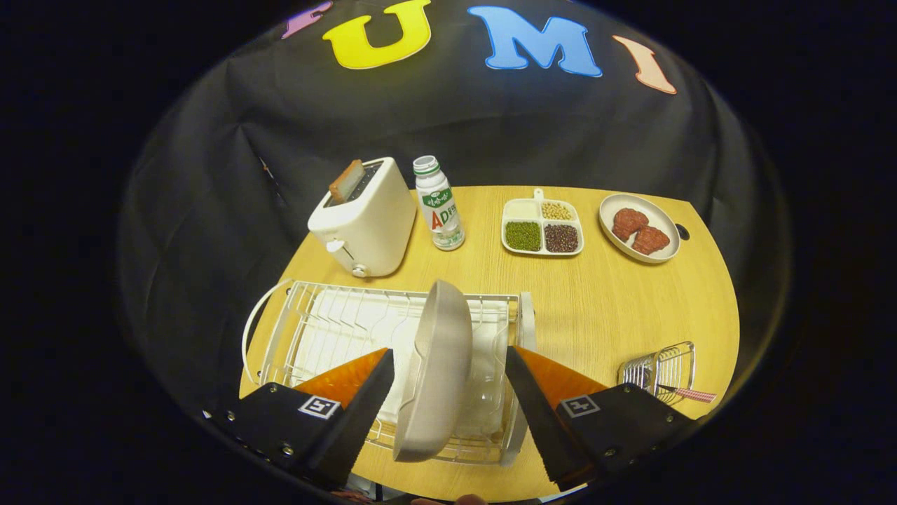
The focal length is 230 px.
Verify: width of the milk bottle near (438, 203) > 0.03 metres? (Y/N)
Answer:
Y
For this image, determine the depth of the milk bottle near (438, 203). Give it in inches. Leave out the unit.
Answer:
13.2
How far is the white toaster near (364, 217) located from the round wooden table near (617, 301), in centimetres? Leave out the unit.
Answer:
41.8
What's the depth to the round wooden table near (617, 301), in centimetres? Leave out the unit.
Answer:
29.6
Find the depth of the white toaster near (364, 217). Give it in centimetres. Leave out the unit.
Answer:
31.3
